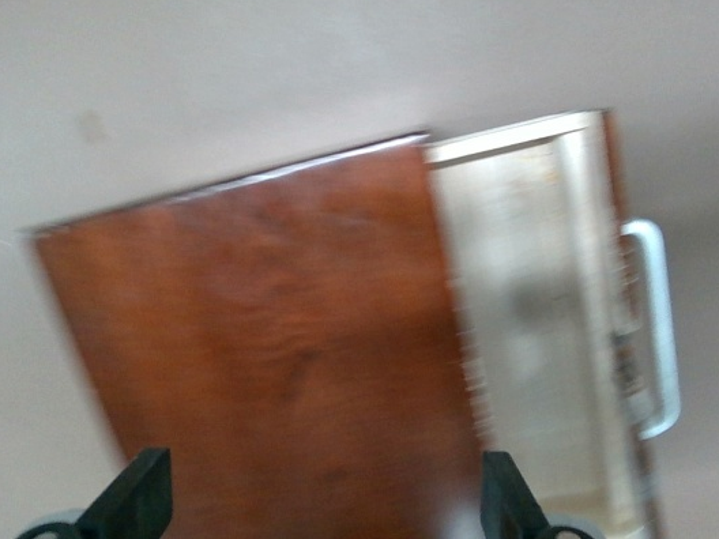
Query: Please report the distance between the lens and the surface at (399, 527).
[A] 36.6 cm [B] 67.6 cm
Result: A
Query: Relative to the surface at (424, 308), how far back does the surface at (268, 100) sit?
[A] 9.6 cm [B] 18.0 cm [C] 2.8 cm [D] 5.2 cm
Result: B
Query: What distance separates the surface at (387, 379) from the surface at (424, 308)?
[A] 10.3 cm [B] 5.3 cm [C] 20.0 cm [D] 38.8 cm
Result: B
